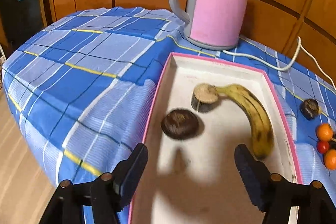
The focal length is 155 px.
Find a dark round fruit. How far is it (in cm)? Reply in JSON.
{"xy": [180, 124], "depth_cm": 17.2}
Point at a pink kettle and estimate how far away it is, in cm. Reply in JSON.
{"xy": [214, 0], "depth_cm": 25.9}
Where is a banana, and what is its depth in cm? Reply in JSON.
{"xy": [254, 115], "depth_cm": 19.9}
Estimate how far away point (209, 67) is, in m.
0.27
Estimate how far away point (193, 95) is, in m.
0.21
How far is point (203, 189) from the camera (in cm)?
14.8
